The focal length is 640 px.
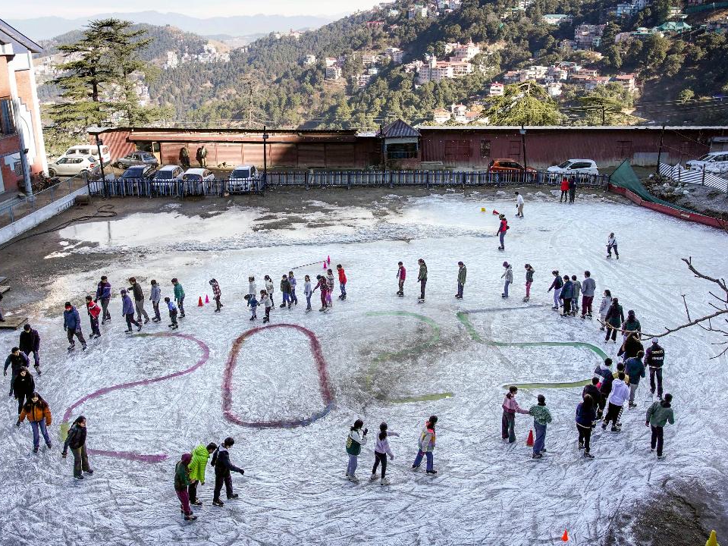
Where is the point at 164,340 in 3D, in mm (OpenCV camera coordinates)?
(-6020, 2031, 19412)

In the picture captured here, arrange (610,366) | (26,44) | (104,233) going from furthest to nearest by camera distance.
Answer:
(26,44)
(104,233)
(610,366)

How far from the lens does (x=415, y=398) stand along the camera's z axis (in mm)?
16120

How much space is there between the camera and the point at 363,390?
16.5 metres

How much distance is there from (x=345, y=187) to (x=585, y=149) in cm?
1872

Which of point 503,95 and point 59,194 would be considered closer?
point 59,194

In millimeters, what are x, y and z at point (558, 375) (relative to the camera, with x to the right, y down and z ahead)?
(5210, 2753, 17153)

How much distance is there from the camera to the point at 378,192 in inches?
1482

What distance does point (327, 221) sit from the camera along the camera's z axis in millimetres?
31757

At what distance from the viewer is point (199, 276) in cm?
2449

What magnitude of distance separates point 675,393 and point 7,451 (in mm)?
15883

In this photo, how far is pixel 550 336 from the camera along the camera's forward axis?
63.3ft

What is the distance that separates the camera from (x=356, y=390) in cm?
1649

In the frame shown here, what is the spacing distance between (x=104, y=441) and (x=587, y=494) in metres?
10.5

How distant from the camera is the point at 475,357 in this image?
18129 mm

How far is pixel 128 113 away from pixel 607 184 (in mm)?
40232

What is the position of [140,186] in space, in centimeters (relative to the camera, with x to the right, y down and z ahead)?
(-1244, -479, 3576)

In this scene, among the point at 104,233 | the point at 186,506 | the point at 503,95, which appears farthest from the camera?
the point at 503,95

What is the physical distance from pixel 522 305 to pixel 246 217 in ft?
52.9

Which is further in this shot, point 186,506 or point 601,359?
point 601,359

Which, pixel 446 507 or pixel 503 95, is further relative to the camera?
pixel 503 95

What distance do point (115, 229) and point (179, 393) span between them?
16.4 metres

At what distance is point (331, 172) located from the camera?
3913 cm
